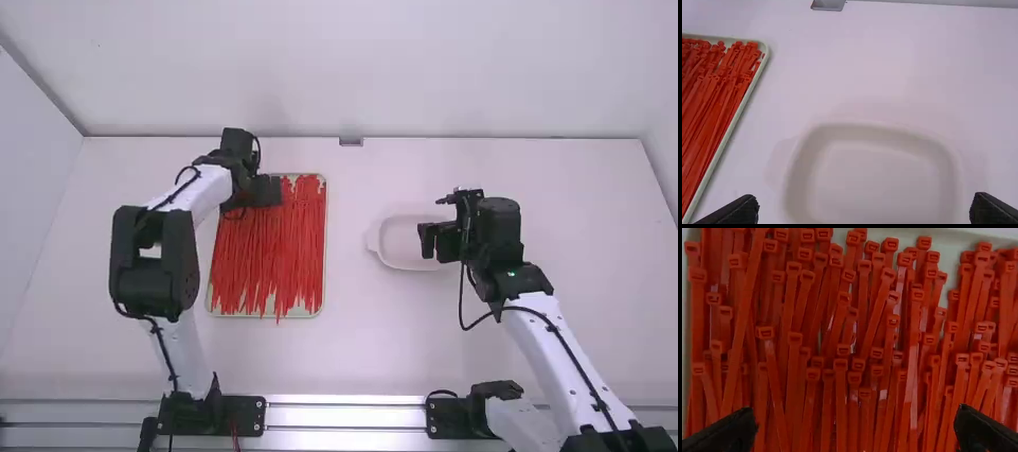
(1) Would the hand remain short of the dish @ (869, 181) following a 7 cm forward move along its axis?
(A) No
(B) Yes
Solution: B
